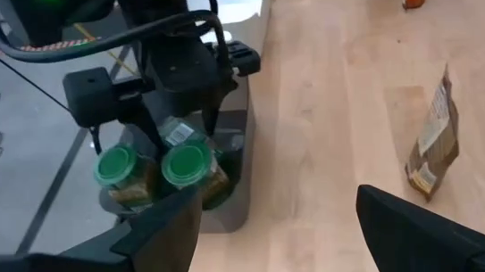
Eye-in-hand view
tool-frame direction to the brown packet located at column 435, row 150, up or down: down
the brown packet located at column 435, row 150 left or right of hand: right
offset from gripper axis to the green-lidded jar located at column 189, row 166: left 6.4 cm / down 4.0 cm
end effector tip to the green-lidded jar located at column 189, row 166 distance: 14.7 cm
